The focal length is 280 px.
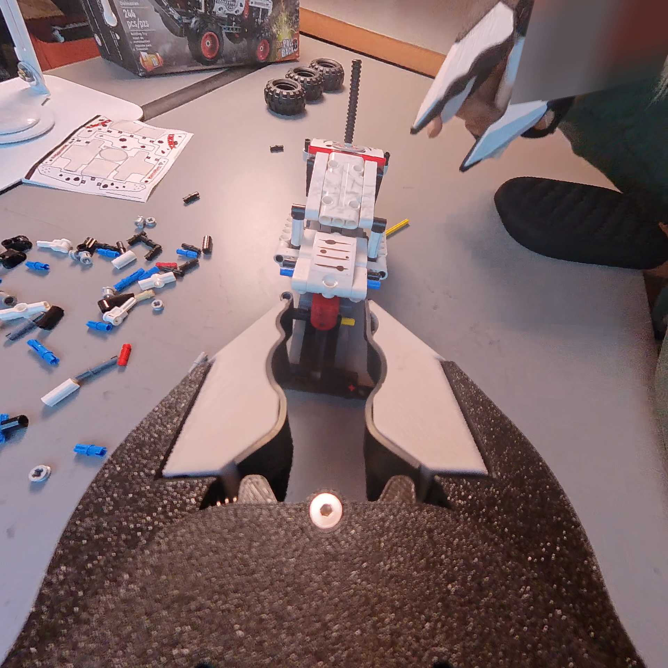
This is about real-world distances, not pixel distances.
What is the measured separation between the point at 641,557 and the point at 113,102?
24.86 inches

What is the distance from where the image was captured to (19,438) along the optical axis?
155 millimetres

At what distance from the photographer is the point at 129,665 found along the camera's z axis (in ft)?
0.120

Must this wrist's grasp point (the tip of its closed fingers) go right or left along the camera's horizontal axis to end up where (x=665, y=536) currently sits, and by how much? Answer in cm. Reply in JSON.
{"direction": "right", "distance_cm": 20.0}

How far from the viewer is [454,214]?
314mm

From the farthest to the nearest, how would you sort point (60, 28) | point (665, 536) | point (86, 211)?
point (60, 28) > point (86, 211) > point (665, 536)

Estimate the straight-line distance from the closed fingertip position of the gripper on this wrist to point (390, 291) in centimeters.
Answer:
10.8

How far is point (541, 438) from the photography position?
0.630 feet

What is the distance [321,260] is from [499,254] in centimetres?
22.9

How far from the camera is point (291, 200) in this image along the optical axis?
292 mm

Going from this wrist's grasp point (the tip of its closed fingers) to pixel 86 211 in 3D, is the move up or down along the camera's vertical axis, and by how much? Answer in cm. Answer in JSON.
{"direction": "up", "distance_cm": 9.4}

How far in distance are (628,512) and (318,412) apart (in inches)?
7.95

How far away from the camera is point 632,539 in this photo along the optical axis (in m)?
0.166

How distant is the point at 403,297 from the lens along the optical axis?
0.797ft

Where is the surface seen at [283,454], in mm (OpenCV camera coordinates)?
(-13, 32, 74)

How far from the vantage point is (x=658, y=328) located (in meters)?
0.261

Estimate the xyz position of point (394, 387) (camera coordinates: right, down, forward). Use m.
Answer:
(0.018, 0.016, 0.085)

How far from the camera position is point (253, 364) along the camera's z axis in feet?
0.307

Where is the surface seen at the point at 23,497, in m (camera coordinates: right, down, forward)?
(-0.157, 0.083, 0.142)

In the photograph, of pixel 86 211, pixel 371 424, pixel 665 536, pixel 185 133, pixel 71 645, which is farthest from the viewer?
pixel 185 133

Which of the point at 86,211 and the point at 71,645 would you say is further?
the point at 86,211

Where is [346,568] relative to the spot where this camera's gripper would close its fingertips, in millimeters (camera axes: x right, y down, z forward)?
(2, 52, -108)

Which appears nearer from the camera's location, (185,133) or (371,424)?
(371,424)

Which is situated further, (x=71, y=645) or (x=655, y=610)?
(x=655, y=610)

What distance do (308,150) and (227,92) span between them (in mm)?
321

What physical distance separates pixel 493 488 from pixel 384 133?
1.509 ft

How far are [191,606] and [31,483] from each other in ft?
0.574
